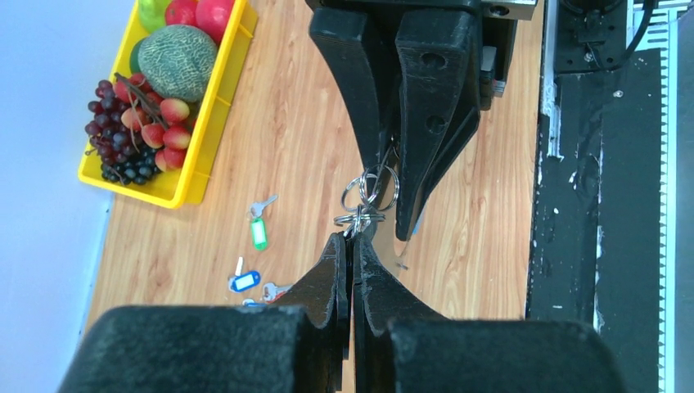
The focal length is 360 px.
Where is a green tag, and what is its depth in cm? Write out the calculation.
Pixel: (256, 224)
Endpoints: (256, 219), (261, 249)
Apparent size = √((261 − 256)² + (249 − 219)²) = 30 px
Real size ≈ 4.7 cm
Depth = focal length × real size ÷ apparent size = 360 × 4.7 ÷ 30 = 56.4 cm
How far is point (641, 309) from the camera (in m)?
0.354
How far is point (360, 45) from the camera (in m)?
0.118
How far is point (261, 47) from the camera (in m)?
0.597
